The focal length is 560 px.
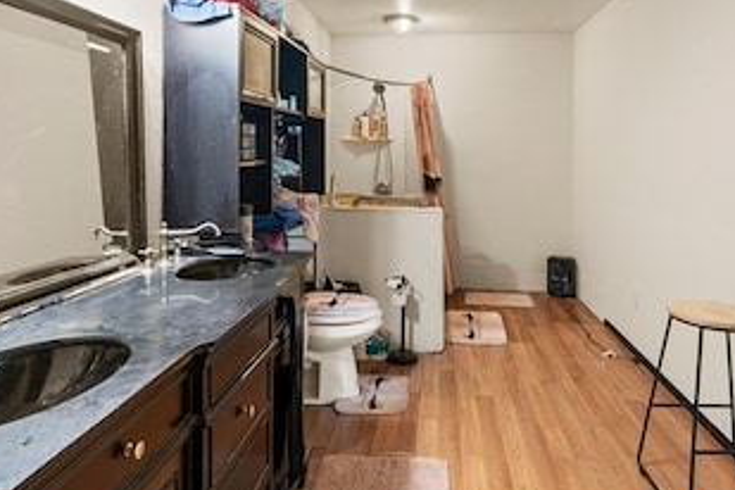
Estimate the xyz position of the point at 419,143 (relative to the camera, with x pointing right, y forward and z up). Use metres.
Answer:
(0.50, 4.91, 0.95)

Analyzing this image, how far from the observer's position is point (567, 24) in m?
4.51

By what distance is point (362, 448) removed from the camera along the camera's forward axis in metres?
2.62

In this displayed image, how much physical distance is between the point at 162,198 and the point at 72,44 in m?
0.69

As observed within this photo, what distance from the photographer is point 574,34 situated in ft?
15.5

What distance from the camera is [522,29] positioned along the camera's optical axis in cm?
471

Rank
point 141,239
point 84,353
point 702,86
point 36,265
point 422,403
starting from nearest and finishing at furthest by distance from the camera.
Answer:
point 84,353 < point 36,265 < point 141,239 < point 702,86 < point 422,403

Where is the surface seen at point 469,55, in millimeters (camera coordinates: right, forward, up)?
(971, 4903, 1783)

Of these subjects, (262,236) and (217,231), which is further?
(262,236)

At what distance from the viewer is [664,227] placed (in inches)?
119

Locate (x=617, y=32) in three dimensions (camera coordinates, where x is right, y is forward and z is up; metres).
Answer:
(1.79, 3.65, 1.53)

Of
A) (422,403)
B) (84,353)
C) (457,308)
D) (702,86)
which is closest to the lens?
(84,353)

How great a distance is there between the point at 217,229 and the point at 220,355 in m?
0.92

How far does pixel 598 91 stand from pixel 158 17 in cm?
335

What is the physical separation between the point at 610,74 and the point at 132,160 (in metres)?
3.36

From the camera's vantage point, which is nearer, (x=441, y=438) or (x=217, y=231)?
(x=217, y=231)

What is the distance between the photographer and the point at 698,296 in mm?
2662

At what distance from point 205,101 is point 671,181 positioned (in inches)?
95.8

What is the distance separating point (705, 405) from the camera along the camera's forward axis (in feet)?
8.36

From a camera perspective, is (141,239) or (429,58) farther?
(429,58)

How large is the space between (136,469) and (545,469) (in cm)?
183

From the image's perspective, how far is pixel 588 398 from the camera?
302 cm

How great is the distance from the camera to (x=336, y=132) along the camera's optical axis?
5.20 m
